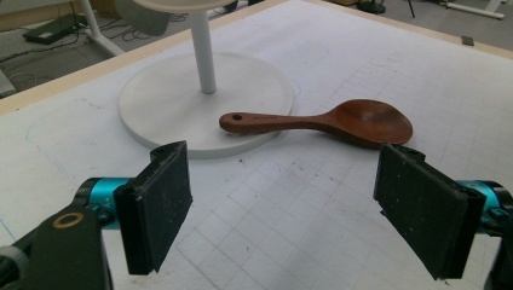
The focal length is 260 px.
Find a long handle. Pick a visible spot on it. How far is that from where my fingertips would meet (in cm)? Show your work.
Where the fingertips would meet: at (279, 162), depth ≈ 11.4 cm
Long handle: at (236, 122), depth ≈ 25.7 cm
Forward = object depth - fingertip depth = 25.7 - 11.4 = 14.3 cm
Right of the fingertips ≈ -2.9 cm
Down from the fingertips ≈ -2.9 cm
Total distance = √(forward² + right² + down²) = √(14.3² + (-2.9)² + (-2.9)²) = 14.9 cm
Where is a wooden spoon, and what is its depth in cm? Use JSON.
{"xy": [364, 121], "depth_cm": 29.7}
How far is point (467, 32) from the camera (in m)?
2.228
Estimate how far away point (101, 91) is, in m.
0.330
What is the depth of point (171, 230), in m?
0.081
